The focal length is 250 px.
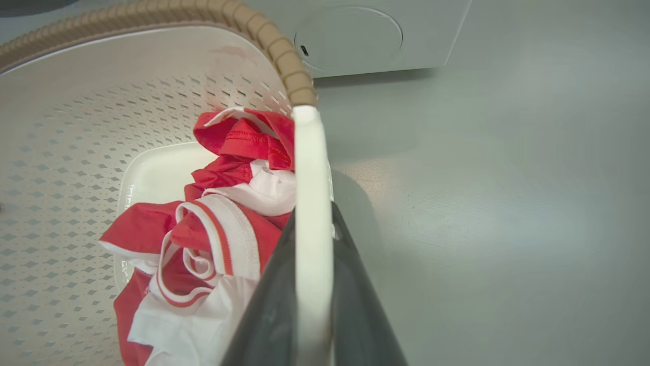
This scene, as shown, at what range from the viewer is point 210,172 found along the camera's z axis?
19.5cm

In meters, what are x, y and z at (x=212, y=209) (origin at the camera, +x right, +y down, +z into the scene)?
(-0.055, 0.003, 0.122)

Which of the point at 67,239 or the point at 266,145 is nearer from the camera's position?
the point at 266,145

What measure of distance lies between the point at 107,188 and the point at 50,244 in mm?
65

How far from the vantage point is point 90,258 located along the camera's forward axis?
0.23 m

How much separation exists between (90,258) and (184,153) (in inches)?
5.21

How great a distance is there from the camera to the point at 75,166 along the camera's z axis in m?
0.22

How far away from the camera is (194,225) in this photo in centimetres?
12.6

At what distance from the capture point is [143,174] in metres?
0.26

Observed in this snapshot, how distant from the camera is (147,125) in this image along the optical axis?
22.6 centimetres

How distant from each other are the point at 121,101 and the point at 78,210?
114 millimetres

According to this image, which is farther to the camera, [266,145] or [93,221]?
[93,221]

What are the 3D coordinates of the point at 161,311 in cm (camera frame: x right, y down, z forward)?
(-8.4, 5.5, 12.6)

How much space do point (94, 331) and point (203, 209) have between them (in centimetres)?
19.9

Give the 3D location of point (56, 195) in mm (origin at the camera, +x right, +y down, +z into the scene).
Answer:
(-237, -7, 212)

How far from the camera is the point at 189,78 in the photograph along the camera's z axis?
0.17 m

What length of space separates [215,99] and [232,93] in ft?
0.07

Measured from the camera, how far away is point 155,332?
0.412 ft

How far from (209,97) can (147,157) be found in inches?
4.95

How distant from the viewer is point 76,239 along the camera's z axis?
0.23 m
